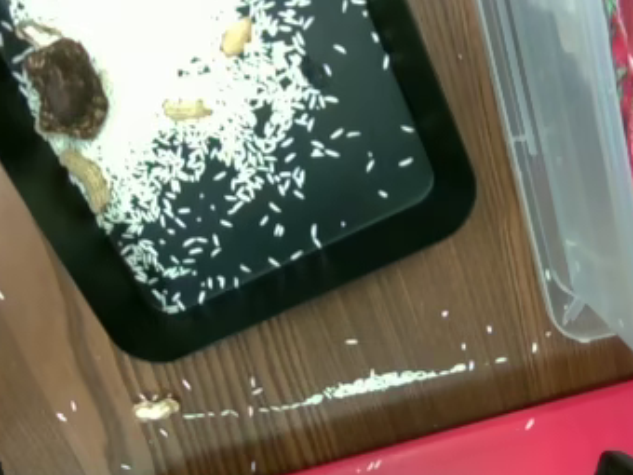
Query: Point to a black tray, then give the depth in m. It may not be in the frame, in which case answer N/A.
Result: x=261, y=213, 0.313 m
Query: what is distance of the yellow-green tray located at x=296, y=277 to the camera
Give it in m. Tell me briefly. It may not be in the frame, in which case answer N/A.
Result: N/A
